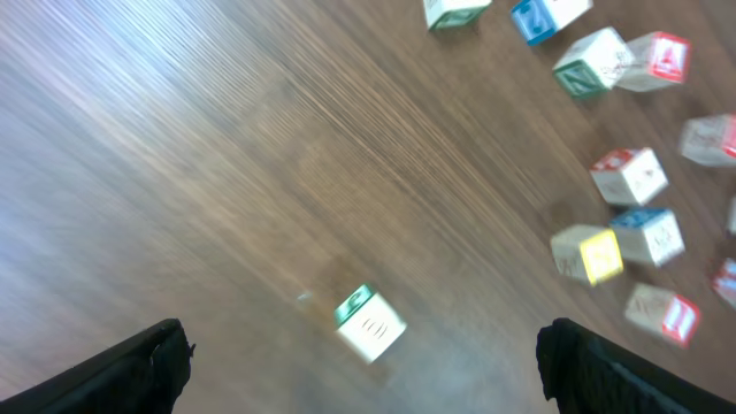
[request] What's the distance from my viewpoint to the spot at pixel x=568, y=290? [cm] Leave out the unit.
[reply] 27.6
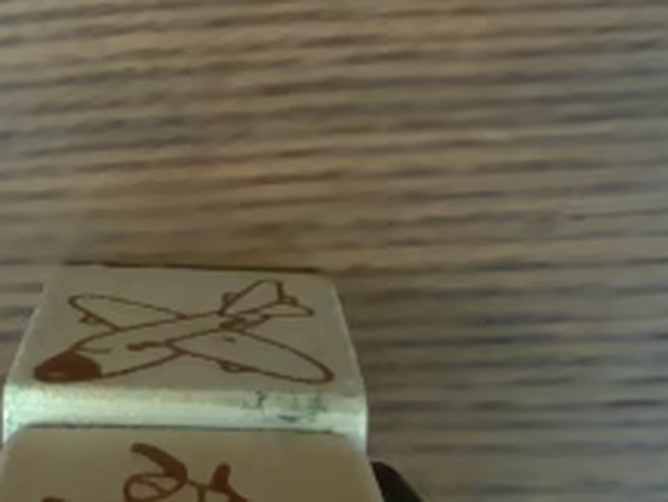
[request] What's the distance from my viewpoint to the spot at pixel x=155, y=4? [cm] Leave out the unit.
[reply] 10.1
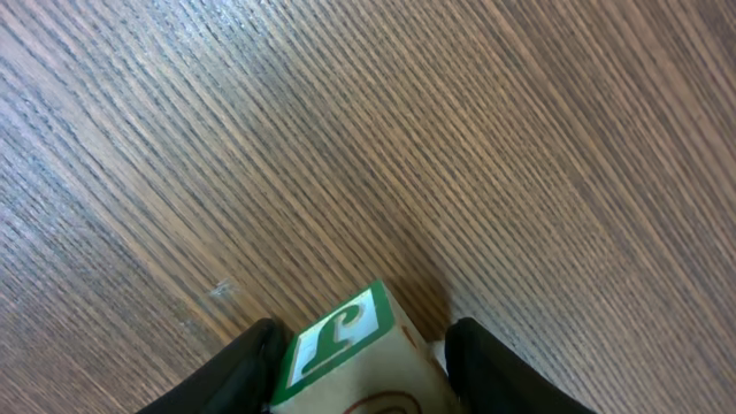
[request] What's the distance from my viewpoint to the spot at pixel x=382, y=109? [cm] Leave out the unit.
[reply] 9.6
